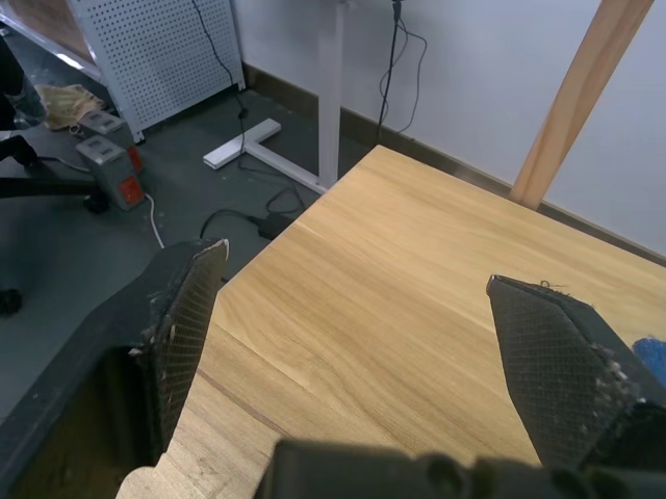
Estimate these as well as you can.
Query: Depth estimate for point (650, 470), please.
Result: 6.2 cm
Query: Now find how far point (159, 305) is from point (446, 259).
Result: 23.3 cm
Query: Point (453, 214) — depth?
Result: 30.1 cm
Query: Tell me: point (635, 448) or point (567, 273), which is nearer the camera?
Result: Point (635, 448)
Query: What's the distance to point (159, 305) from the camera position?
Result: 6.6 cm
